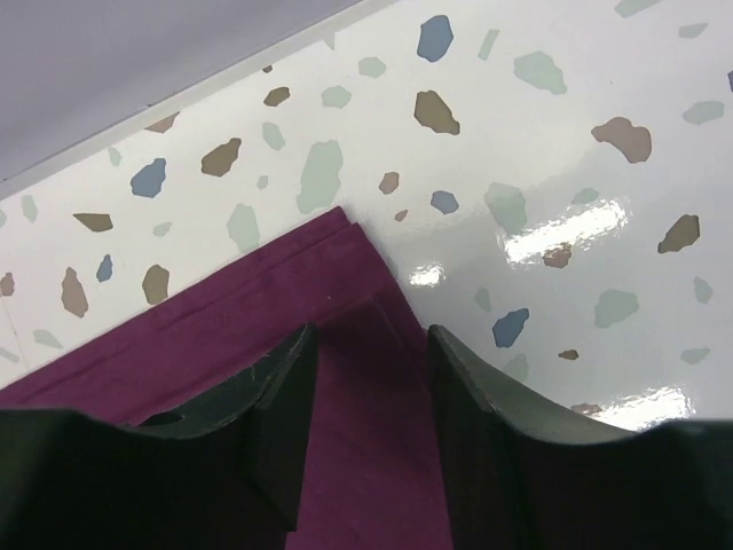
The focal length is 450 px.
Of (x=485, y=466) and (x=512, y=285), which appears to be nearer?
(x=485, y=466)

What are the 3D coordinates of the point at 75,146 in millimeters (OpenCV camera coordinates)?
(-124, -56, 184)

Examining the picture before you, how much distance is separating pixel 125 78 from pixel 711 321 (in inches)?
8.97

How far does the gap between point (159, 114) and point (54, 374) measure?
118 mm

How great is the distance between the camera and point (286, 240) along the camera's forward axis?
6.60 inches

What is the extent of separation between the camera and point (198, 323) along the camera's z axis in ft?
0.58

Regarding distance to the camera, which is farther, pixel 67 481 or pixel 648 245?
pixel 648 245

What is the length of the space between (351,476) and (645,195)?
0.14m

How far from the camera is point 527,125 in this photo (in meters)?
0.15

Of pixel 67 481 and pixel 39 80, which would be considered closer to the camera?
pixel 67 481

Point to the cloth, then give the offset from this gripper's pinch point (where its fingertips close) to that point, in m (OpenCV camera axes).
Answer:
[229, 321], offset (-0.055, -0.003, 0.024)

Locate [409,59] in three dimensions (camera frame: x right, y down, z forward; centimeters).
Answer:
(1.2, -7.8, 15.7)

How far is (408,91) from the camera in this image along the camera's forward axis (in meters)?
0.16

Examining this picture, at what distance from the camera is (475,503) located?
77 millimetres

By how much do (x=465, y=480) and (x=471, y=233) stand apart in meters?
0.09

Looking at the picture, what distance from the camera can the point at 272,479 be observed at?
0.08m

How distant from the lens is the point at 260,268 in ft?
0.56

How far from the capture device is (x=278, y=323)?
0.17 meters
